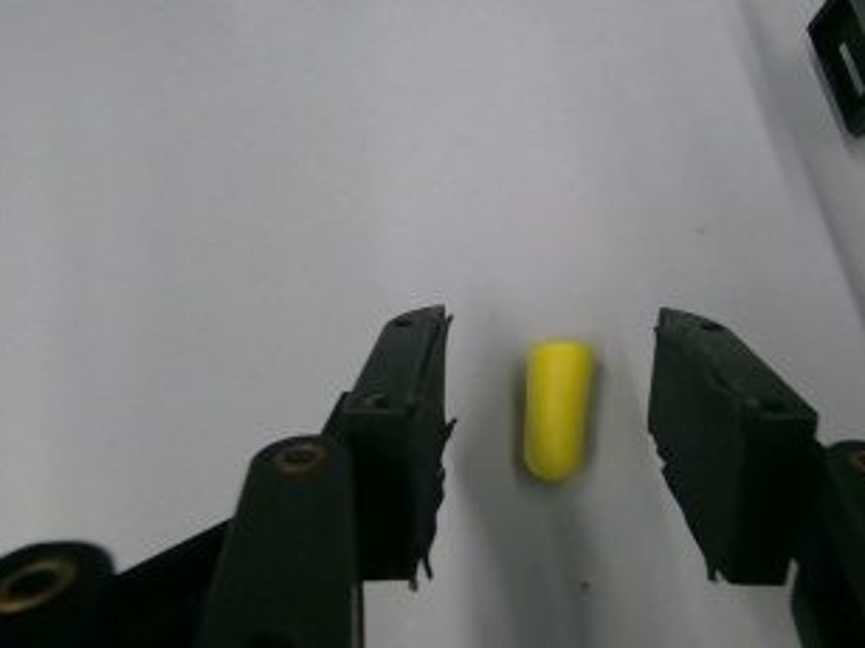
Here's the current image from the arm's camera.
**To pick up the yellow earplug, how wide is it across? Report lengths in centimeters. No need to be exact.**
1 cm

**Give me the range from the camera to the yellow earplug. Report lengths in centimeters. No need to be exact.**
11 cm

